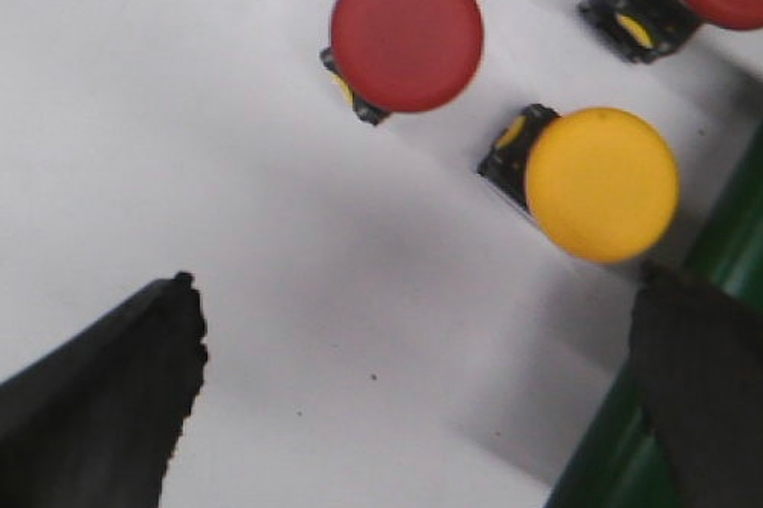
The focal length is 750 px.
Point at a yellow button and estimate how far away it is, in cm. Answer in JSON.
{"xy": [603, 180], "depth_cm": 18.8}
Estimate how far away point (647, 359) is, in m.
0.114
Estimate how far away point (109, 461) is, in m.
0.087
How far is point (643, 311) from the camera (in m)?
0.115
